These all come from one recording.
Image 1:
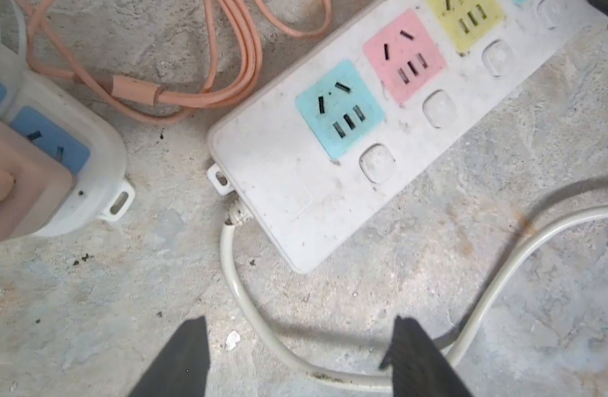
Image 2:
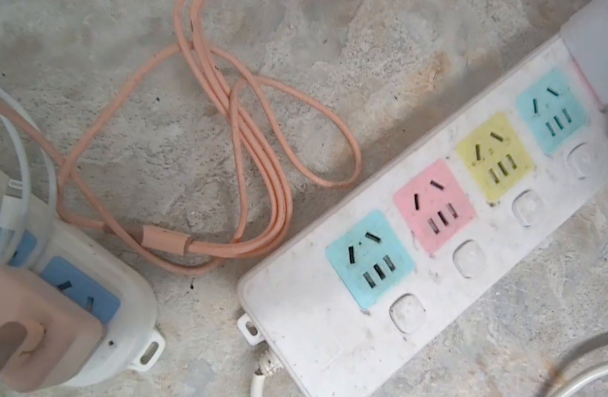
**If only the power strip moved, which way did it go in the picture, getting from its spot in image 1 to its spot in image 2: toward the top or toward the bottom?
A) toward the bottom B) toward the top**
A

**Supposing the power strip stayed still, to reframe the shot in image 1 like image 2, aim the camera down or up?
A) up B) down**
A

